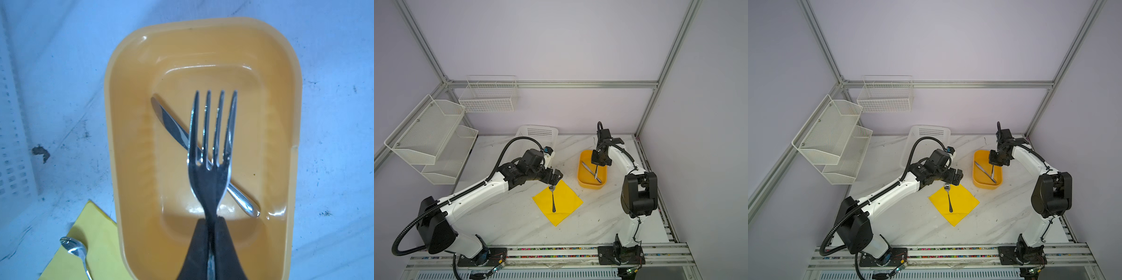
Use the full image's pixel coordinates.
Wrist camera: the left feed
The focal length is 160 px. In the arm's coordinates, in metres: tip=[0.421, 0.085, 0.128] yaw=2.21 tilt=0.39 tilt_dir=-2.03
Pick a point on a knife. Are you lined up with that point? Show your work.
Knife: at (172, 128)
Where the gripper would land: (223, 167)
Offset right in the picture ≈ -0.064 m
Offset up in the picture ≈ 0.046 m
Picture right, in the arm's axes = (cos(yaw), sin(yaw)) = (cos(2.21), sin(2.21)) = (-0.597, 0.803)
Picture up, in the arm's axes = (-sin(yaw), cos(yaw)) = (-0.803, -0.597)
Move = offset right × picture right + offset up × picture up = -0.064 × (-0.597, 0.803) + 0.046 × (-0.803, -0.597) = (0.001, -0.079) m
Target = tip + move = (0.421, 0.085) + (0.001, -0.079) = (0.422, 0.006) m
Length of the move = √(0.001² + (-0.079)²) = 0.079 m
Lined up (within 0.02 m)? 0.079 ≥ 0.02, so no
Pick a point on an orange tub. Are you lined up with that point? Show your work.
Orange tub: at (123, 146)
Where the gripper would land: (223, 167)
Offset right in the picture ≈ -0.094 m
Offset up in the picture ≈ 0.034 m
Picture right, in the arm's axes = (cos(yaw), sin(yaw)) = (cos(2.21), sin(2.21)) = (-0.597, 0.803)
Picture up, in the arm's axes = (-sin(yaw), cos(yaw)) = (-0.803, -0.597)
Move = offset right × picture right + offset up × picture up = -0.094 × (-0.597, 0.803) + 0.034 × (-0.803, -0.597) = (0.029, -0.096) m
Target = tip + move = (0.421, 0.085) + (0.029, -0.096) = (0.450, -0.011) m
Length of the move = √(0.029² + (-0.096)²) = 0.100 m
Lined up (within 0.02 m)? 0.100 ≥ 0.02, so no
